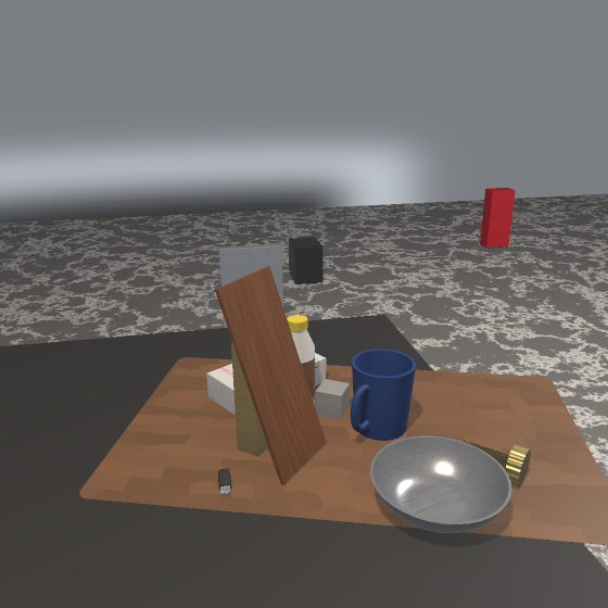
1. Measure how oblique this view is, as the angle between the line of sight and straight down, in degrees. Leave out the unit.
69
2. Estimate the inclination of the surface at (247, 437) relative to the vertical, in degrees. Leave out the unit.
0
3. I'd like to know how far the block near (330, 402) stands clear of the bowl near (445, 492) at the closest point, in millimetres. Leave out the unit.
134
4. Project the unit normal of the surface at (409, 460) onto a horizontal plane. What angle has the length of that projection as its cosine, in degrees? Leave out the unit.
41
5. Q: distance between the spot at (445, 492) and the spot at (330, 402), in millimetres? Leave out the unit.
220
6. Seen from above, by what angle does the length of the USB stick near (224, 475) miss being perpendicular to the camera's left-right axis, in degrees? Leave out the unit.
10
